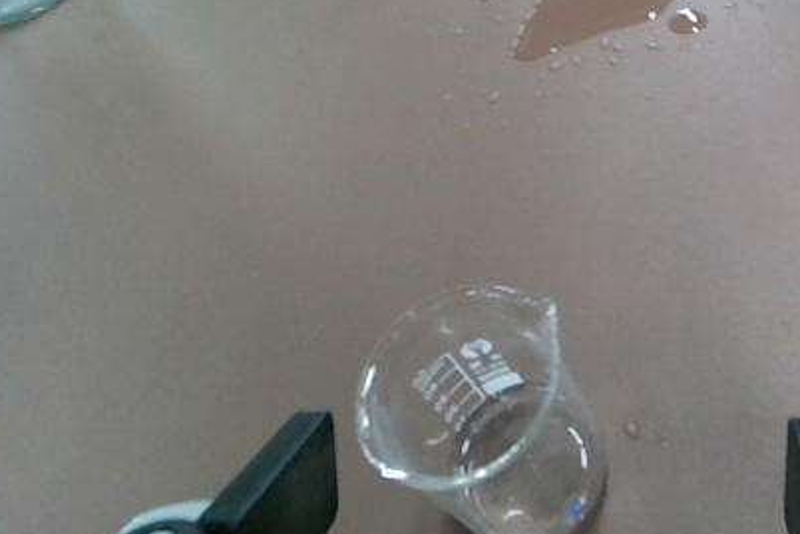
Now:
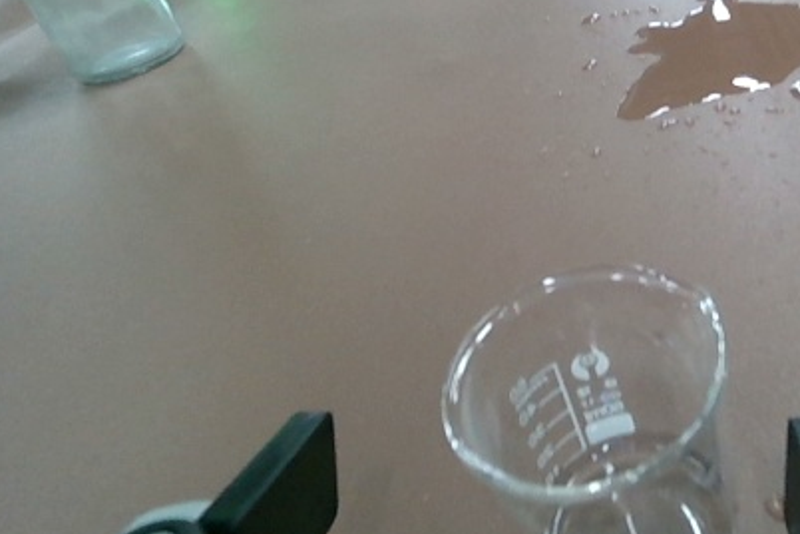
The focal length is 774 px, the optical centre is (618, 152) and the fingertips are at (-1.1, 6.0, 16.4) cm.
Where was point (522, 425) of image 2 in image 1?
[427, 399]
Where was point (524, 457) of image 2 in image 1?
[432, 421]
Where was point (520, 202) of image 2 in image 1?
[428, 155]
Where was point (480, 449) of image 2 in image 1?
[395, 431]
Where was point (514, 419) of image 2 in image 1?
[420, 398]
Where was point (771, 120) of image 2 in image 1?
[650, 58]
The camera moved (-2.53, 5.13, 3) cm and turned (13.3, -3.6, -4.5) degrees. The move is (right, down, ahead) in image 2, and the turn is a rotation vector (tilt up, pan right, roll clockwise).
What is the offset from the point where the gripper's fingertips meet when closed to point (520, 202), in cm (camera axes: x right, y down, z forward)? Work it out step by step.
In image 1: (428, 155)
Lens distortion: small
With the camera's turn undone = (428, 155) rotated by (-13.3, 3.6, 4.5) degrees = (468, 323)
Parallax in y = 323 - 202 = 121 px
Pixels from centre = 323 - 152 = 171 px
Depth = (focal length · move down - pixels from centre · move ahead) / parallax = (774 · 5.13 - 171 · 3) / 121 = (3970.62 - 513) / 121 = 3457.62 / 121 = 28.6 cm
Right of the camera = (x - centre x) · depth / focal length = (520 - 618) · 28.6 / 774 = -3.6 cm
Down from the camera = (y - centre y) · depth / focal length = (202 - 152) · 28.6 / 774 = 1.8 cm
Offset = (right, down, depth) - fingertips = (-3.6, 1.8, 28.6) - (-1.1, 6.0, 16.4) = (-2.5, -4.2, 12.2) cm
Between the fingers? no
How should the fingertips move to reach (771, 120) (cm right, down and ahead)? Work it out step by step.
In image 1: (650, 58)
Lens distortion: small
With the camera's turn undone = (650, 58) rotated by (-13.3, 3.6, 4.5) degrees = (699, 243)
Parallax in y = 243 - 120 = 123 px
Pixels from centre = 243 - 152 = 91 px
Depth = (focal length · move down - pixels from centre · move ahead) / parallax = (774 · 5.13 - 91 · 3) / 123 = (3970.62 - 273) / 123 = 3697.62 / 123 = 30.1 cm
Right of the camera = (x - centre x) · depth / focal length = (771 - 618) · 30.1 / 774 = 6.0 cm
Down from the camera = (y - centre y) · depth / focal length = (120 - 152) · 30.1 / 774 = -1.2 cm
Offset = (right, down, depth) - fingertips = (6.0, -1.2, 30.1) - (-1.1, 6.0, 16.4) = (7.1, -7.2, 13.7) cm
Between the fingers? no
